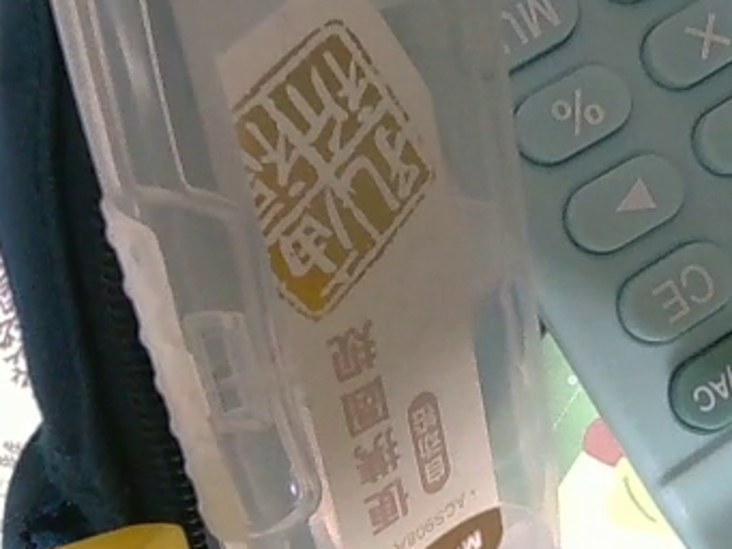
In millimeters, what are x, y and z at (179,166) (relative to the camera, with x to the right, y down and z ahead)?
(-17, -10, 82)

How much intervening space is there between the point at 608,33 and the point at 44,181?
7.2cm

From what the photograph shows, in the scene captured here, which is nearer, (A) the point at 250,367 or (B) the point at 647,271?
(A) the point at 250,367

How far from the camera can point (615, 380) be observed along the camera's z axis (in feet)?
0.37

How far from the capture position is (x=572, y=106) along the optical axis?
0.11 m

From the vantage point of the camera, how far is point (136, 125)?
0.08 metres

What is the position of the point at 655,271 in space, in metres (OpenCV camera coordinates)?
(0.040, 0.000, 0.110)

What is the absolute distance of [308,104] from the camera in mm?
88

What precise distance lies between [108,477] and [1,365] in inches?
2.72

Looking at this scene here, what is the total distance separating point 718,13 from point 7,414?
0.451ft

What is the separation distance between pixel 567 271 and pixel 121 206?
2.29 inches

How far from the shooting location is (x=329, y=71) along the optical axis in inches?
3.49

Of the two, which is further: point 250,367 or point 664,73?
point 664,73

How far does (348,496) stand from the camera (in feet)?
0.32

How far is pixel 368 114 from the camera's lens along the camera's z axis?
0.09 meters

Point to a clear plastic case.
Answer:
[323,273]

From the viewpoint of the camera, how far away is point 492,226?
4.08 inches
